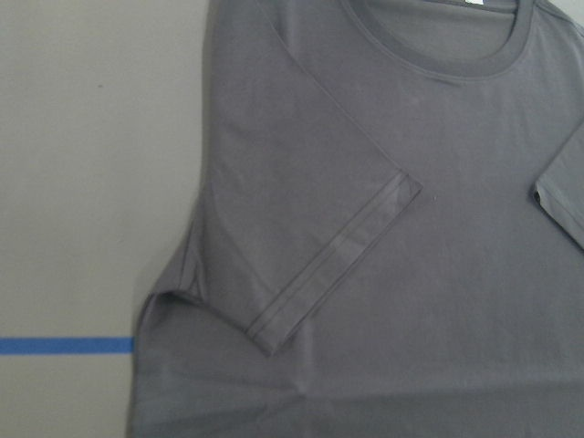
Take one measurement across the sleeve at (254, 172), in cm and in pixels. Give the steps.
True size ≈ 19.0 cm
Edges: (160, 279), (326, 91)
Size in pixels = √((326 - 160)² + (279 - 91)²) = 251 px
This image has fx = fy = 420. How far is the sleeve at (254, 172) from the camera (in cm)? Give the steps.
Distance from the camera = focal length × true size / size in pixels = 420 × 19.0 / 251 = 31.8 cm
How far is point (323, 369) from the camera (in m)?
0.28
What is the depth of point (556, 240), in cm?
35.0
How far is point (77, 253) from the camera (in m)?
0.27
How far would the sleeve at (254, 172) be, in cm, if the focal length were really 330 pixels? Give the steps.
Distance from the camera = focal length × true size / size in pixels = 330 × 19.0 / 251 = 25.0 cm
